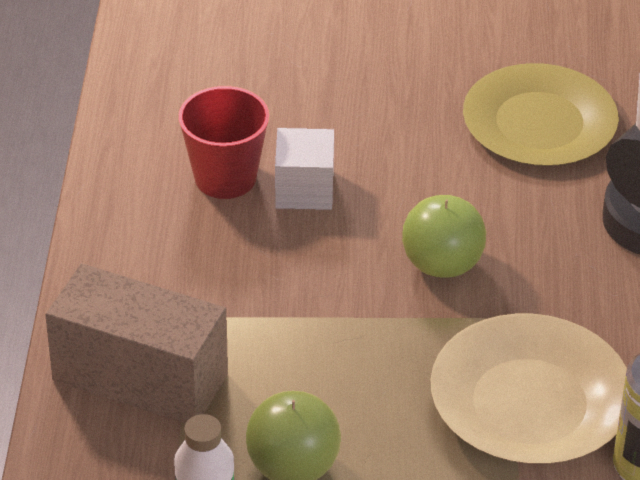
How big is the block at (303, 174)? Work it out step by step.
Real size ~ 7.9 cm
Opposite edges: (303, 208), (305, 129)
Size in the image = sqrt((305 - 303)**2 + (208 - 129)**2) = 79 px
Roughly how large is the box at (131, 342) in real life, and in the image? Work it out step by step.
Real size ~ 17.7 cm
Opposite edges: (45, 315), (227, 372)
Size in the image = sqrt((227 - 45)**2 + (372 - 315)**2) = 191 px
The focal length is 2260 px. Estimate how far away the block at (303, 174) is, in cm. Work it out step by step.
Distance = focal length * real size / size in the image = 2260 * 7.9 / 79 = 226.0 cm
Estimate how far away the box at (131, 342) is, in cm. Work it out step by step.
Distance = focal length * real size / size in the image = 2260 * 17.7 / 191 = 209.4 cm
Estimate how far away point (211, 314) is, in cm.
201.7
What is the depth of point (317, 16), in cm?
247.0
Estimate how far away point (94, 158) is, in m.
2.299
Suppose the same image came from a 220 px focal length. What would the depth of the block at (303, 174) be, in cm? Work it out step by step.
Distance = focal length * real size / size in the image = 220 * 7.9 / 79 = 22.0 cm
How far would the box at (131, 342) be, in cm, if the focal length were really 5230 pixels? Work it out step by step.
Distance = focal length * real size / size in the image = 5230 * 17.7 / 191 = 484.7 cm
